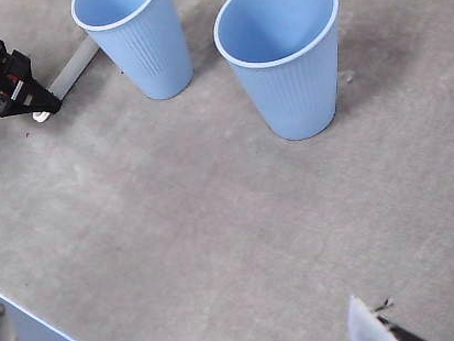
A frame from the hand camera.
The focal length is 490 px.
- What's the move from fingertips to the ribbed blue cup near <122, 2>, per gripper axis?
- Left by 5.5 cm, up by 9.6 cm, forward by 36.9 cm
